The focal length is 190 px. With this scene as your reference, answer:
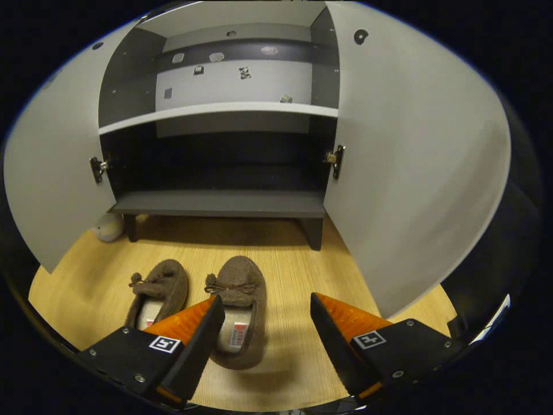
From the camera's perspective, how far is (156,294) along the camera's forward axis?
210mm

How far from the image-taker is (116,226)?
1.195 feet

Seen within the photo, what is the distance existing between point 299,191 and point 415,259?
0.326m

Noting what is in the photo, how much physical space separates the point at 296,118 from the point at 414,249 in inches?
22.82

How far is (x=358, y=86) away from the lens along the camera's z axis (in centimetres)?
17.9

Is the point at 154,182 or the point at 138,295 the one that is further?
the point at 154,182

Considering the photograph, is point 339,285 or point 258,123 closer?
point 339,285

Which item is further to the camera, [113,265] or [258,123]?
[258,123]

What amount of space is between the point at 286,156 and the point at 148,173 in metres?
0.487

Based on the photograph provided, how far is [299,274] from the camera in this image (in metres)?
0.362

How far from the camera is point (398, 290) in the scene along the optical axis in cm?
13.6

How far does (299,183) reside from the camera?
0.478m

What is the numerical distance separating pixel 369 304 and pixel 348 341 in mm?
295

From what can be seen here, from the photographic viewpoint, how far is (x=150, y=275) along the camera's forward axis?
24.6 cm

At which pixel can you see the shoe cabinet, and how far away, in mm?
(222, 202), 360 mm

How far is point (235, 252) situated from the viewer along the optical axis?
1.336 ft

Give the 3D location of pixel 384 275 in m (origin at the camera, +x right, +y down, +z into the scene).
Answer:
(0.120, 0.083, 0.165)

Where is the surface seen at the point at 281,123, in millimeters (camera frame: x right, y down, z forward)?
(23, -323, 563)
